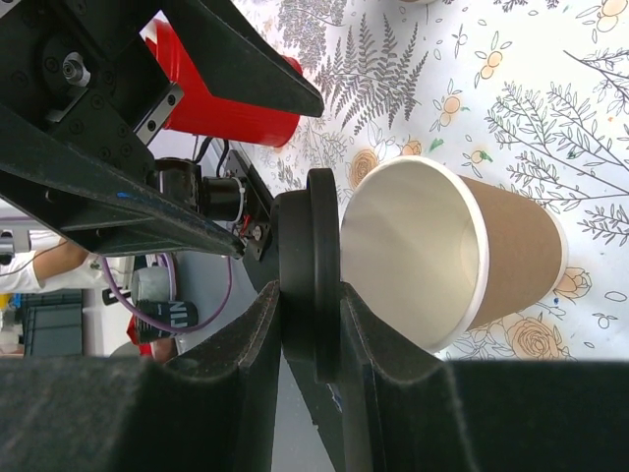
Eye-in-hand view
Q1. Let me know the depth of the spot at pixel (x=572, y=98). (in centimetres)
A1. 19.6 cm

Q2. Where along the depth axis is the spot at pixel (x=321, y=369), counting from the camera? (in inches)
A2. 5.1 in

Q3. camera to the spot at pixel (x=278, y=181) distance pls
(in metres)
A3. 0.475 m

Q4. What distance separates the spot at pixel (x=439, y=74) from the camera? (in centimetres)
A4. 26.8 cm

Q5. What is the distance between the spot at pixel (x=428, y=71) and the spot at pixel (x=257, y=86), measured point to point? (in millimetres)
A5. 143 mm

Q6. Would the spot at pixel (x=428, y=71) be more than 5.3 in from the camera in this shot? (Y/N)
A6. Y

